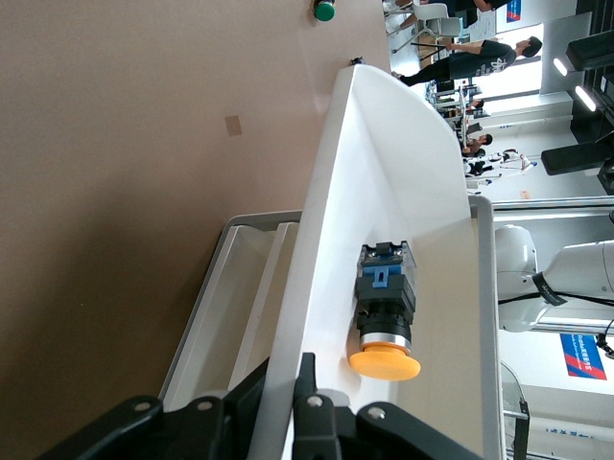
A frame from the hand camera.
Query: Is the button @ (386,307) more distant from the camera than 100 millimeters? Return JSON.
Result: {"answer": true}
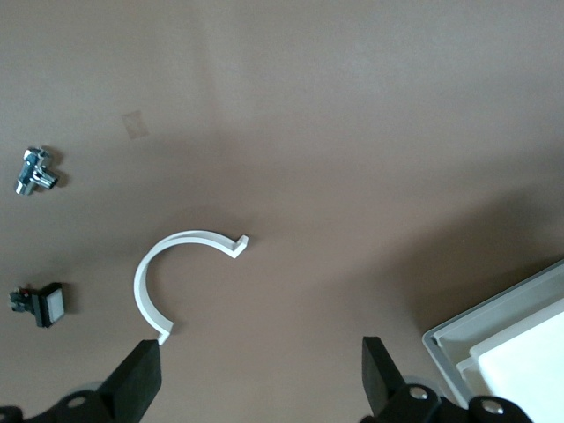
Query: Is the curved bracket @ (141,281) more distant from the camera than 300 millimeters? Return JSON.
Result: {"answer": true}
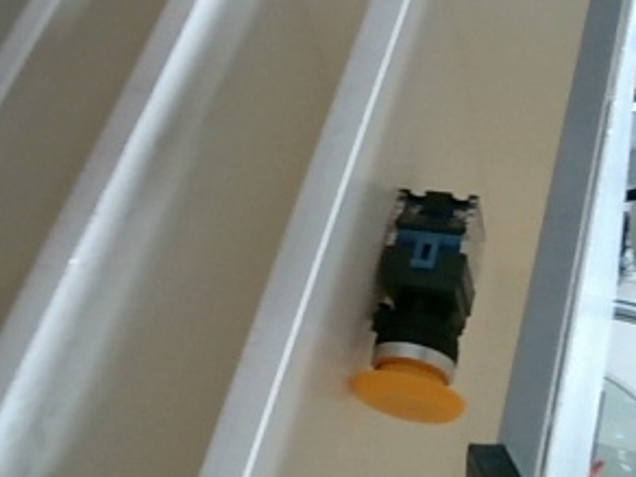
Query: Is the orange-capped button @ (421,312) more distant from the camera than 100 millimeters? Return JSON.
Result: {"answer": true}
